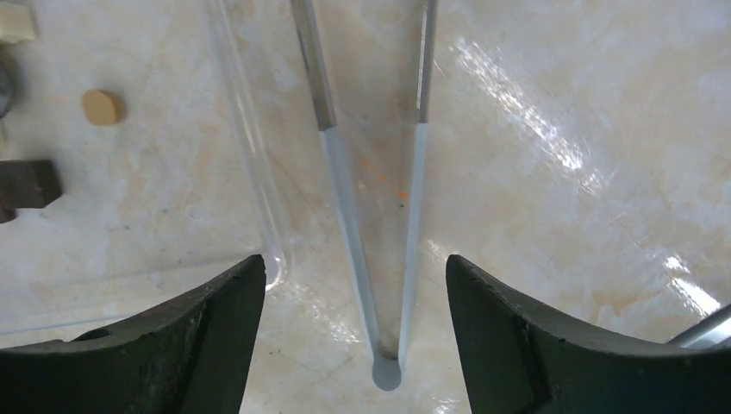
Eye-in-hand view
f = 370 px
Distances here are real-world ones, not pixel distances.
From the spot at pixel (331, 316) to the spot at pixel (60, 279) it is 18.2 cm.
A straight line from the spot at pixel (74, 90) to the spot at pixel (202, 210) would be 9.4 cm long.
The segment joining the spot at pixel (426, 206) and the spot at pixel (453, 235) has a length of 2.2 cm.
